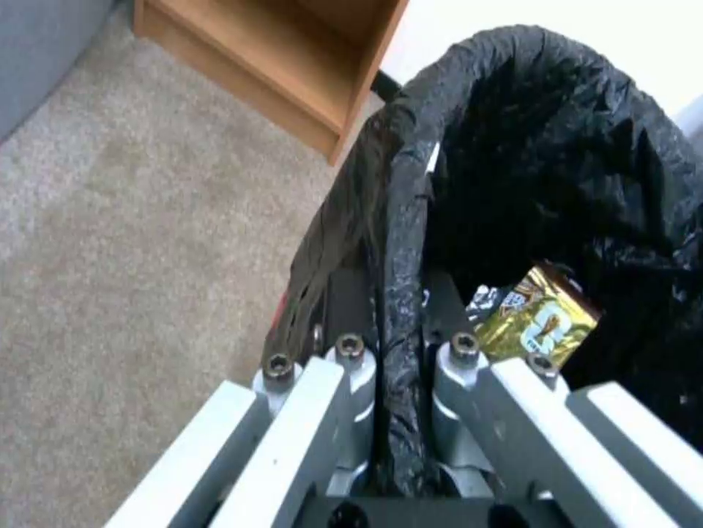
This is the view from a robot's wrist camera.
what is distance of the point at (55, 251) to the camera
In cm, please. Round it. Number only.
40

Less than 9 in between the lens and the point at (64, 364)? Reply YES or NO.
NO

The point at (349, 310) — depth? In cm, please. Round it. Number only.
10

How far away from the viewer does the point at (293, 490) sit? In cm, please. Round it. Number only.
6

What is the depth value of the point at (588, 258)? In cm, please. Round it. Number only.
23

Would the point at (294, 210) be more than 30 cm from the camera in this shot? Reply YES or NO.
YES

